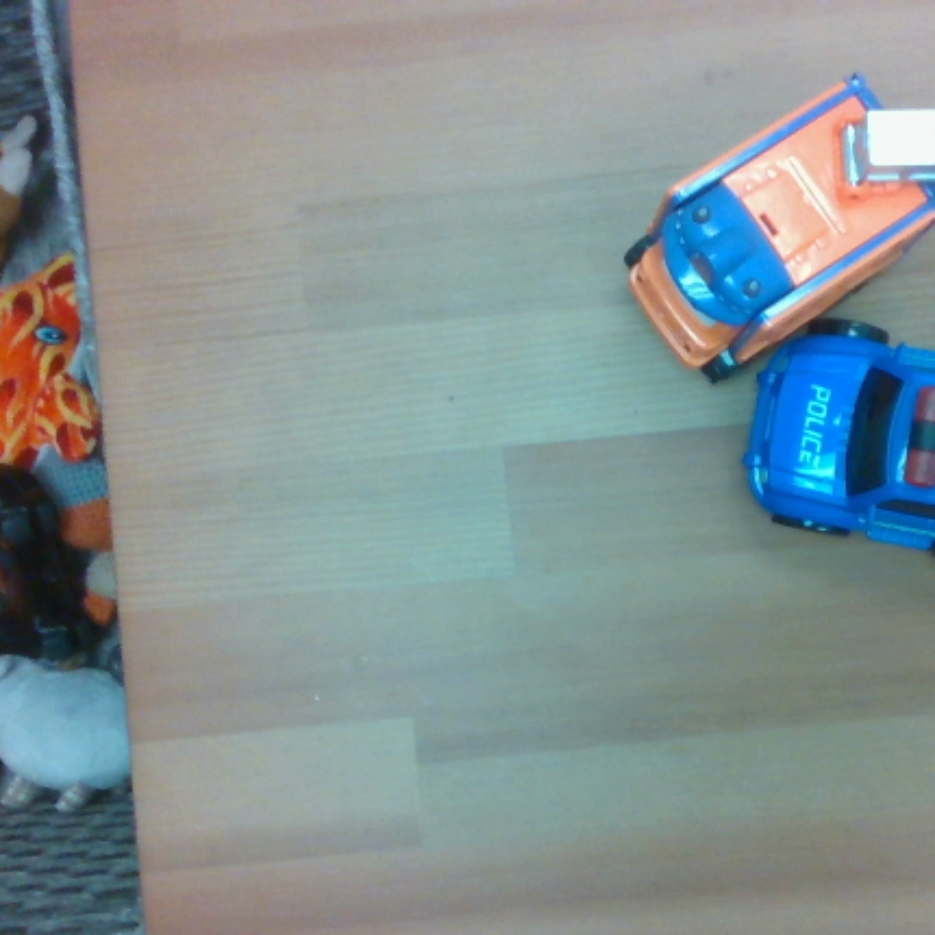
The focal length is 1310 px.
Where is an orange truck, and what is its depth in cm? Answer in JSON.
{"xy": [812, 207], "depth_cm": 36.2}
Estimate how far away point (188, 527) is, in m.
0.416
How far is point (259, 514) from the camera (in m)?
0.416
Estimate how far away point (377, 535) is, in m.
0.414
